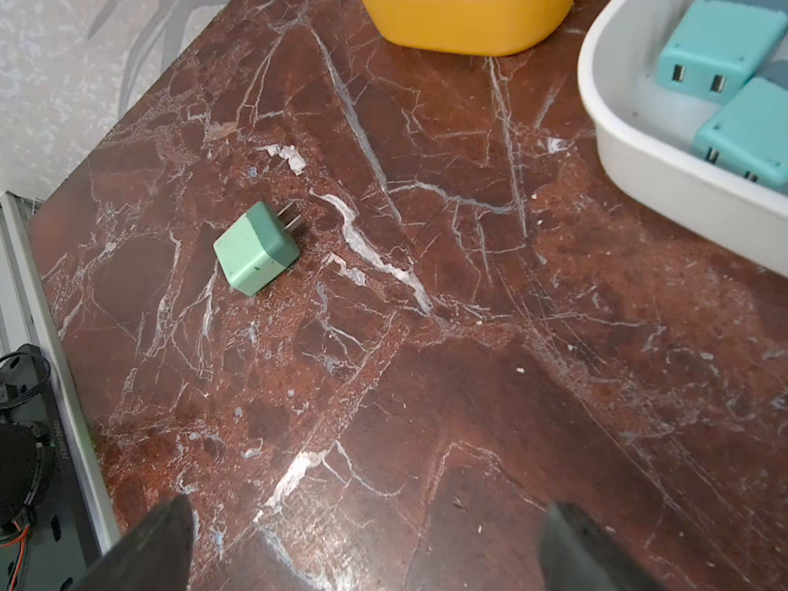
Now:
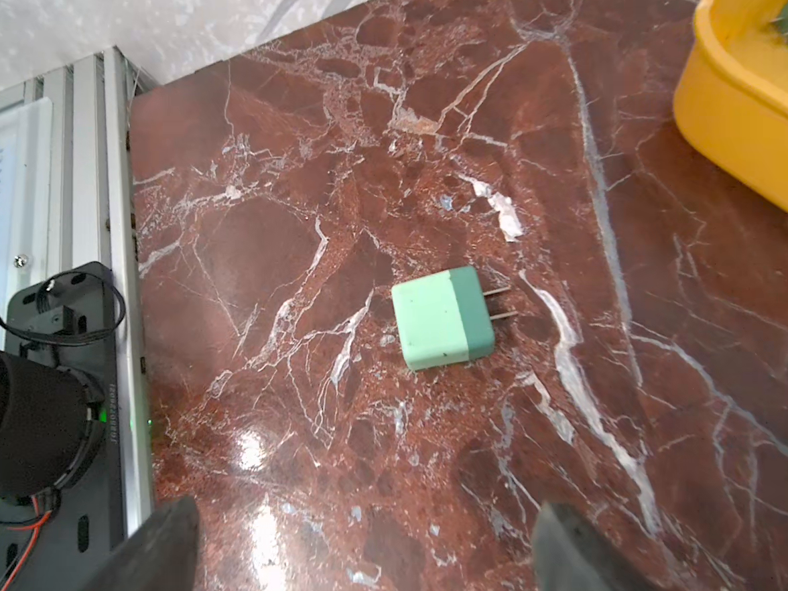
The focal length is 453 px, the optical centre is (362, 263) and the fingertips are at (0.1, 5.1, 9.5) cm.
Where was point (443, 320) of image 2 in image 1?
[247, 246]
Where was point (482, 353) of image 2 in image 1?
[289, 257]
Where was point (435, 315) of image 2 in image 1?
[242, 246]
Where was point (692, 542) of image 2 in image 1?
[453, 303]
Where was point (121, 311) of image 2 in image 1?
[48, 368]
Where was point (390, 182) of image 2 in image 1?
[213, 179]
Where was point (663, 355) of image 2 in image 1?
[411, 193]
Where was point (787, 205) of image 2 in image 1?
[456, 49]
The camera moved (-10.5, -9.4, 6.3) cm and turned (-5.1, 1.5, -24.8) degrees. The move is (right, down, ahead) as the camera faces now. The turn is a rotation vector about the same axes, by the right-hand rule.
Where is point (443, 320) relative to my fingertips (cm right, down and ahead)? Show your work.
Same point in image 1: (247, 246)
Lens distortion: small
Without the rotation = (247, 246) rotated by (5.1, -1.5, 24.8) degrees = (260, 156)
Parallax in x = 260 - 443 = -183 px
Pixels from centre = 260 - 362 = -102 px
Depth = (focal length * move right - pixels from centre * move ahead) / parallax = (453 * (-10.5) - (-102) * 6.3) / (-183) = (-4756.5 - (-642.6)) / (-183) = -4113.9 / (-183) = 22.5 cm
Right of the camera ≈ 4.0 cm
Down from the camera ≈ 2.6 cm
From the fingertips = (right, down, depth) - fingertips = (4.0, 2.6, 22.5) - (0.1, 5.1, 9.5) = (3.9, -2.5, 13.0) cm
Between the fingers? no
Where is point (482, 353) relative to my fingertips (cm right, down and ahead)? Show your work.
Same point in image 1: (289, 257)
Lens distortion: small
Without the rotation = (289, 257) rotated by (5.1, -1.5, 24.8) degrees = (295, 185)
Parallax in x = 295 - 482 = -187 px
Pixels from centre = 295 - 362 = -67 px
Depth = (focal length * move right - pixels from centre * move ahead) / parallax = (453 * (-10.5) - (-67) * 6.3) / (-187) = (-4756.5 - (-422.1)) / (-187) = -4334.4 / (-187) = 23.2 cm
Right of the camera ≈ 6.1 cm
Down from the camera ≈ 4.3 cm
From the fingertips = (right, down, depth) - fingertips = (6.1, 4.3, 23.2) - (0.1, 5.1, 9.5) = (6.0, -0.8, 13.7) cm
Between the fingers? no
